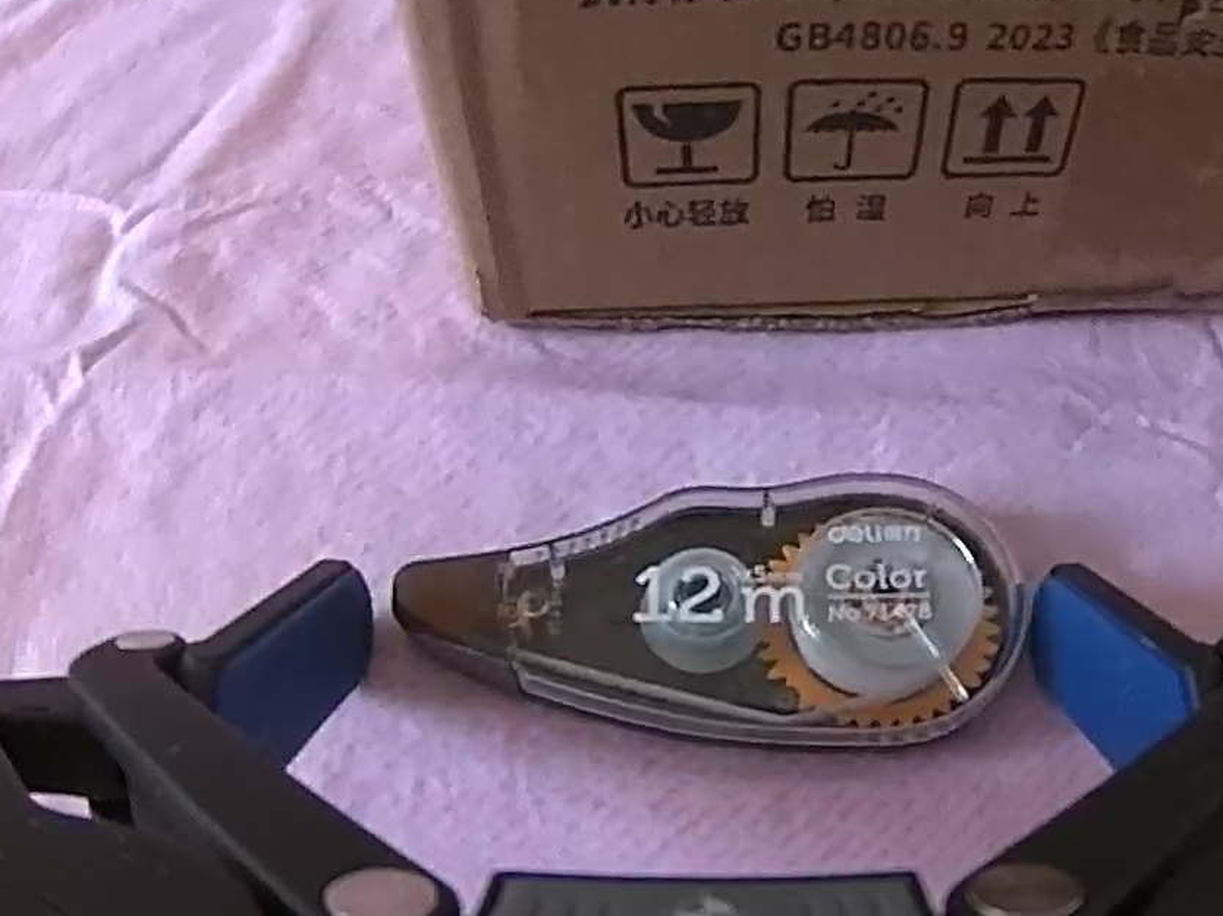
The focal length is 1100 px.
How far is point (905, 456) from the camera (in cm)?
16.8
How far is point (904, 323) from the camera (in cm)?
18.5
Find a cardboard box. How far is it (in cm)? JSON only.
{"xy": [679, 116], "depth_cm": 15.0}
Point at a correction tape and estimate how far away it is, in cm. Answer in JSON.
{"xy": [833, 613], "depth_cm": 13.6}
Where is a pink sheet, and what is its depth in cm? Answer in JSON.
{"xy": [132, 334], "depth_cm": 18.3}
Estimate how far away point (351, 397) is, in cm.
17.4
